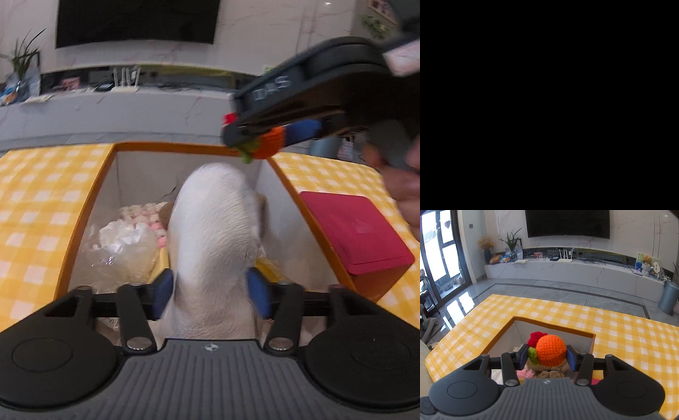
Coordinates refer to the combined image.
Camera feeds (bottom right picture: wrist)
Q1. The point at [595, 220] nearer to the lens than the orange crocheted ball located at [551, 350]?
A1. No

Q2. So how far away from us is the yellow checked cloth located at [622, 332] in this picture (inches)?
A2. 14.8 in

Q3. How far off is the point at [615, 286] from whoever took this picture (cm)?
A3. 139.4 cm

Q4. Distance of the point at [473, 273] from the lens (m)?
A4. 2.112 m

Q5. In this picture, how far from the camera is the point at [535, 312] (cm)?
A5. 51.4 cm

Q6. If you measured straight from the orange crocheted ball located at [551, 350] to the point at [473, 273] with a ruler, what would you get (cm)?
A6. 274.9 cm

